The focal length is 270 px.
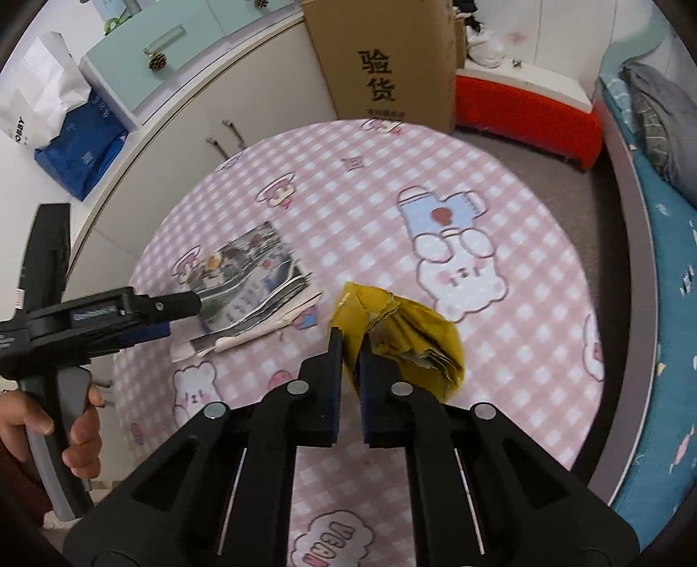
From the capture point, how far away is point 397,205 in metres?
0.249

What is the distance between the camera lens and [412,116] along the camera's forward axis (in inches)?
34.49

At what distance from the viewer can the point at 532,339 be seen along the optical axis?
0.170m

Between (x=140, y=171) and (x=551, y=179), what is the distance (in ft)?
5.137

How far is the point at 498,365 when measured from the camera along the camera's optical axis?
0.558 feet

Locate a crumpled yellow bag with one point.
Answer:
(404, 331)

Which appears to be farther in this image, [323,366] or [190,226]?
[190,226]

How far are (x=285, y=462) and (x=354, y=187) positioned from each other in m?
0.257

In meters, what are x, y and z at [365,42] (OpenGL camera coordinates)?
(0.048, 0.728, -0.640)

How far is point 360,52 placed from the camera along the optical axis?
687 mm

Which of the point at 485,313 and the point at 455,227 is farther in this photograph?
the point at 455,227

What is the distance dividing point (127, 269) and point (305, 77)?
0.832 metres

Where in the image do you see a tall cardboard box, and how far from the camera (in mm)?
(384, 65), 708 mm

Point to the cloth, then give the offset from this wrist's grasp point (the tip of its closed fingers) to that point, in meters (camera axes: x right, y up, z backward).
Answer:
(500, 349), offset (0.113, -0.025, -0.045)

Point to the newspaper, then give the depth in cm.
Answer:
(248, 284), 25.0 cm

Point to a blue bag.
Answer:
[82, 148]

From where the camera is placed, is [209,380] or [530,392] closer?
[530,392]

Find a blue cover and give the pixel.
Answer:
(675, 305)

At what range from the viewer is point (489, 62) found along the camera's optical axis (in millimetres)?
830

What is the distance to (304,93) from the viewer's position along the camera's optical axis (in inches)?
31.79

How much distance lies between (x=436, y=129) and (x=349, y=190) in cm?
84.0

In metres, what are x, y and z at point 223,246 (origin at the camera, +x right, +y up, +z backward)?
(-0.144, 0.025, -0.280)

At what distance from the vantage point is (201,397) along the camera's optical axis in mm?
210
